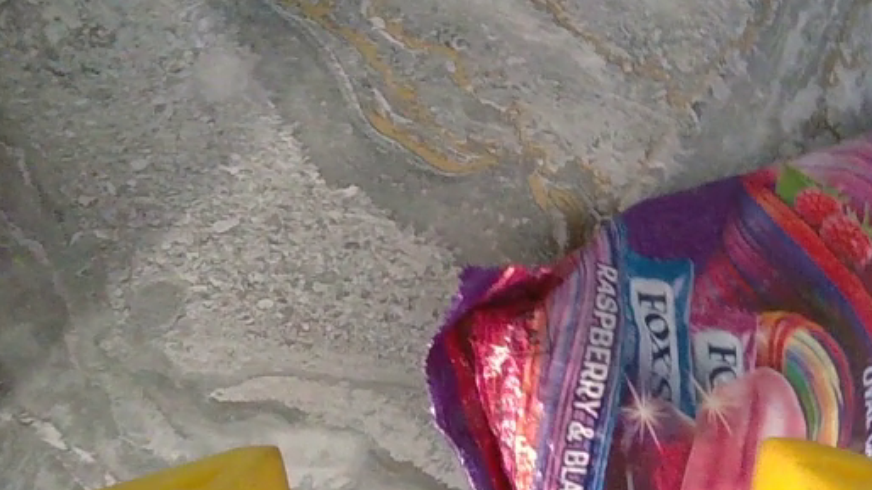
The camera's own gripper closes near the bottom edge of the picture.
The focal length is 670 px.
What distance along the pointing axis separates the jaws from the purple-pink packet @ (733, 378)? 4.0 centimetres
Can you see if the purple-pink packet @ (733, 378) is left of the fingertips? no
